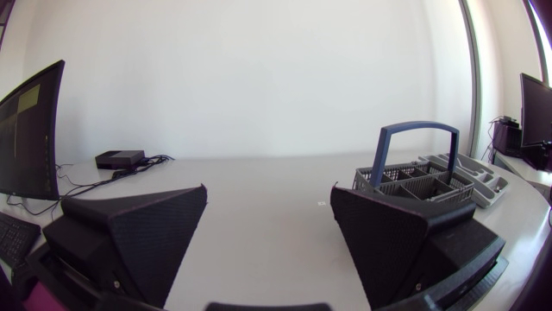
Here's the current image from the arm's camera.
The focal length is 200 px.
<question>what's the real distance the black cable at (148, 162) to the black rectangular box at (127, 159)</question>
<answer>Close to 4.0 inches.</answer>
